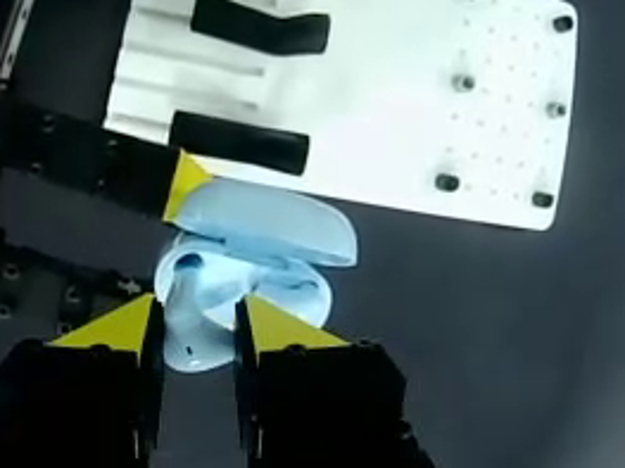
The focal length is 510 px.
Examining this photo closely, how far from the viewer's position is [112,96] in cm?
24.4

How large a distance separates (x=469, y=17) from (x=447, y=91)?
0.050 meters

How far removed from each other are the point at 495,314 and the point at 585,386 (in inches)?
5.85

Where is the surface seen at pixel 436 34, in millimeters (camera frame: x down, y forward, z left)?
(-116, 281, -78)

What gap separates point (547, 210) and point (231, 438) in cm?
25.8

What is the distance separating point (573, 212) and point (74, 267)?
332 millimetres

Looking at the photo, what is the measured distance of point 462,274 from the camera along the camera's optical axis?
1.059ft

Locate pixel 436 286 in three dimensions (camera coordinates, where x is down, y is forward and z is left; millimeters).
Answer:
(36, 319, -80)

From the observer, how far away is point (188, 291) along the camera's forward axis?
5.15 inches

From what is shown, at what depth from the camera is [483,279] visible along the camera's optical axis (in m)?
0.328

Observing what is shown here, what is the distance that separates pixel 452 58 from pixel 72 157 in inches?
9.33

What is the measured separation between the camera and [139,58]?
243mm

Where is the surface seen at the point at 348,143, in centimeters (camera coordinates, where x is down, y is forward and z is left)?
(-5.0, 28.1, -2.0)

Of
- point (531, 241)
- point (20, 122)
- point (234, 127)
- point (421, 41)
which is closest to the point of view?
point (20, 122)

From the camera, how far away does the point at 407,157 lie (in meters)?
0.291

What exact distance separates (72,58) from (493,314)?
12.40 inches

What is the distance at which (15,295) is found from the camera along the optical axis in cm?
13.1

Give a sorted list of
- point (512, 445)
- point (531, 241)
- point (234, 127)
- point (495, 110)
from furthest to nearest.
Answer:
1. point (512, 445)
2. point (531, 241)
3. point (495, 110)
4. point (234, 127)

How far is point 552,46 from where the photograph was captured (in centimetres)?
30.5

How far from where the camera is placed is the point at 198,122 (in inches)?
9.29

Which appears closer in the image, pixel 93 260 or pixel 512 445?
pixel 93 260

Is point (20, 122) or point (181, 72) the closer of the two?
point (20, 122)

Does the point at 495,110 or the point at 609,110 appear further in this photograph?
the point at 609,110
